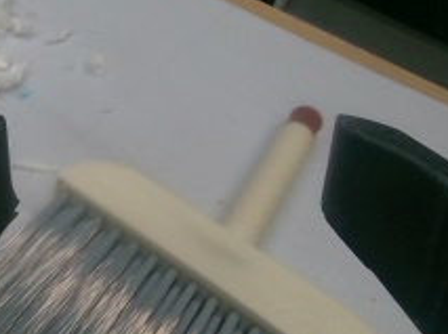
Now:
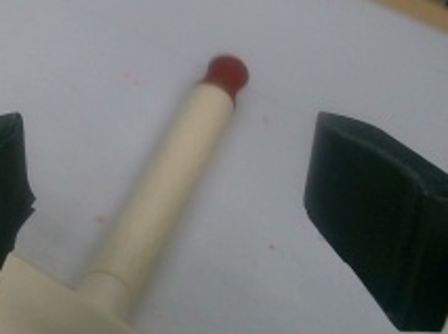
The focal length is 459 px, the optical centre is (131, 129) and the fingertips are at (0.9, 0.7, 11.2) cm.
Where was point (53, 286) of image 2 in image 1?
[205, 217]
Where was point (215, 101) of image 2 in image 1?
[301, 134]
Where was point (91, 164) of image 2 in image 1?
[211, 167]
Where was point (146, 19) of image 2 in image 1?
[240, 79]
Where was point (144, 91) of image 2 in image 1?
[245, 124]
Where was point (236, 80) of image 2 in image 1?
[315, 123]
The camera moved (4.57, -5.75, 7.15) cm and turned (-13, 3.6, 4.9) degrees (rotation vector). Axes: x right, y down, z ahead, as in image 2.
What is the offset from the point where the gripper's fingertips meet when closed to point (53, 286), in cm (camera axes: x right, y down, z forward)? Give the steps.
Same point in image 1: (205, 217)
Lens distortion: small
Corrected for the turn = (205, 217) rotated by (13, -3.6, -4.9) degrees = (177, 106)
Disparity in y = 106 - 286 = -180 px
Pixels from centre = 106 - 129 = -23 px
Depth = (focal length * move down - pixels from centre * move ahead) / disparity = (459 * (-5.75) - (-23) * 7.15) / (-180) = (-2639.25 - (-164.45)) / (-180) = -2474.8 / (-180) = 13.7 cm
Right of the camera = (x - centre x) * depth / focal length = (53 - 131) * 13.7 / 459 = -2.3 cm
Down from the camera = (y - centre y) * depth / focal length = (286 - 129) * 13.7 / 459 = 4.7 cm
From the fingertips = (right, down, depth) - fingertips = (-2.3, 4.7, 13.7) - (0.9, 0.7, 11.2) = (-3.2, 4.0, 2.5) cm
Between the fingers? no
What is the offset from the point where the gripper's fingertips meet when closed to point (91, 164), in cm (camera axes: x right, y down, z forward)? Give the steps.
Same point in image 1: (211, 167)
Lens distortion: small
Corrected for the turn = (211, 167) rotated by (13, -3.6, -4.9) degrees = (181, 57)
Disparity in y = 57 - 164 = -107 px
Pixels from centre = 57 - 129 = -72 px
Depth = (focal length * move down - pixels from centre * move ahead) / disparity = (459 * (-5.75) - (-72) * 7.15) / (-107) = (-2639.25 - (-514.8)) / (-107) = -2124.45 / (-107) = 19.9 cm
Right of the camera = (x - centre x) * depth / focal length = (91 - 131) * 19.9 / 459 = -1.7 cm
Down from the camera = (y - centre y) * depth / focal length = (164 - 129) * 19.9 / 459 = 1.5 cm
From the fingertips = (right, down, depth) - fingertips = (-1.7, 1.5, 19.9) - (0.9, 0.7, 11.2) = (-2.6, 0.8, 8.7) cm
Between the fingers? no
